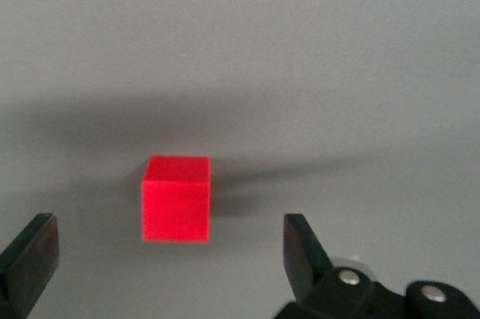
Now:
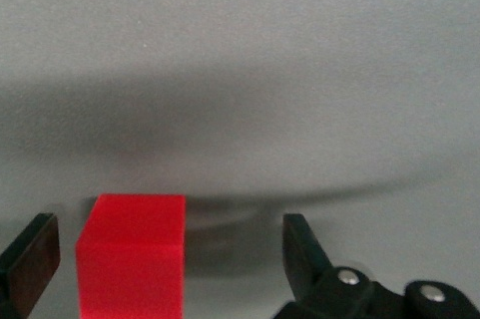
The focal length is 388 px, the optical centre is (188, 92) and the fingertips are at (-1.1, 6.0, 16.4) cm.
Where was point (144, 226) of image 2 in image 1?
[183, 174]
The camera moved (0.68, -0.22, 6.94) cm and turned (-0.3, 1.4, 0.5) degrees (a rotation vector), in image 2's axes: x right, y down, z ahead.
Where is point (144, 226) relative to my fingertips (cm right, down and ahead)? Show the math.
Match in image 1: (183, 174)
Lens distortion: small
Without the rotation = (183, 174) rotated by (0.3, -1.4, -0.5) degrees = (174, 172)
Disparity in y = 172 - 226 = -54 px
Pixels from centre = 172 - 92 = 80 px
Depth = (focal length × move down - pixels from centre × move ahead) / disparity = (388 × (-0.22) - 80 × 6.94) / (-54) = (-85.36 - 555.2) / (-54) = -640.56 / (-54) = 11.9 cm
Right of the camera = (x - centre x) × depth / focal length = (144 - 188) × 11.9 / 388 = -1.3 cm
Down from the camera = (y - centre y) × depth / focal length = (226 - 92) × 11.9 / 388 = 4.1 cm
From the fingertips = (right, down, depth) - fingertips = (-1.3, 4.1, 11.9) - (-1.1, 6.0, 16.4) = (-0.2, -1.9, -4.5) cm
Would closing now pinch that exact spot? no
